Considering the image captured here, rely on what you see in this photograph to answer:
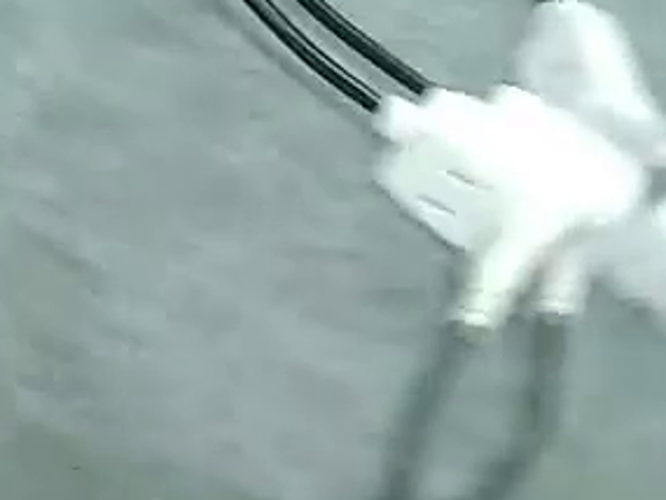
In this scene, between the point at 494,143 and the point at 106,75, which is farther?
the point at 494,143

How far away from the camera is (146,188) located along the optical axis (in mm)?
247

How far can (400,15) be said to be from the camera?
0.35 meters

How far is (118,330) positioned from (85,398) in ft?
0.06

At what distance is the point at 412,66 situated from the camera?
0.34 metres

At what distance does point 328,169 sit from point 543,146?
6.0cm

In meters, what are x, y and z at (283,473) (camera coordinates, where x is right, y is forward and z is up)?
(-0.010, 0.220, -0.047)

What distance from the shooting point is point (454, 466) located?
0.25 meters

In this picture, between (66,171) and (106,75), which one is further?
(106,75)

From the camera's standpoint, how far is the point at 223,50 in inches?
11.50

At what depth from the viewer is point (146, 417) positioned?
210 mm

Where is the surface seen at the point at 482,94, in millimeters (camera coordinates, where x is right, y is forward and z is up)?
(47, 347, 49)

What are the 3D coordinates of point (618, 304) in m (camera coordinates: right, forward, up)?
(0.086, 0.322, -0.017)

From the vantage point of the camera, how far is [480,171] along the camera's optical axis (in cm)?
27.7

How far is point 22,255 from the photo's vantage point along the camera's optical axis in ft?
0.72

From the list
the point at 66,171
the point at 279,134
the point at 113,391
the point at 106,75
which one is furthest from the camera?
the point at 279,134

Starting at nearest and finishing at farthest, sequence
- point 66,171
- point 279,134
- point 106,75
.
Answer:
point 66,171
point 106,75
point 279,134

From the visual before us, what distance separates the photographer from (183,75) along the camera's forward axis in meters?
0.28

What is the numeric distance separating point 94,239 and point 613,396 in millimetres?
152

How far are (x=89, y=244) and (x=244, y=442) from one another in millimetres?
55

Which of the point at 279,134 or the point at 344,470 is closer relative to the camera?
the point at 344,470

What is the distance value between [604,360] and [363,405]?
9.2 centimetres

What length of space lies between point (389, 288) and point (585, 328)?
2.74 inches
